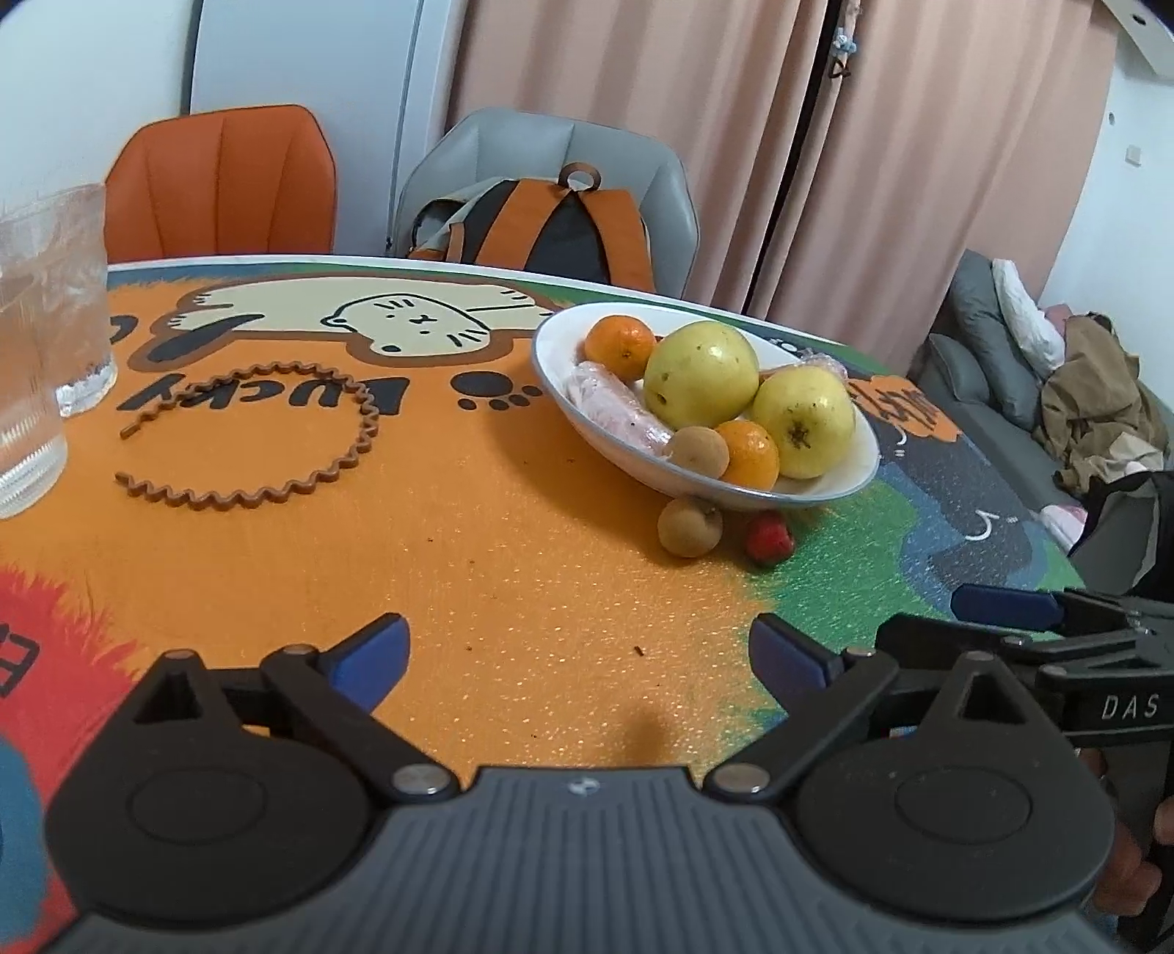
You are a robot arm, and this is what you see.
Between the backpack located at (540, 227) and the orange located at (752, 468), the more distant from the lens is the backpack.
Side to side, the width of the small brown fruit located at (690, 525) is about 2.7 centimetres.
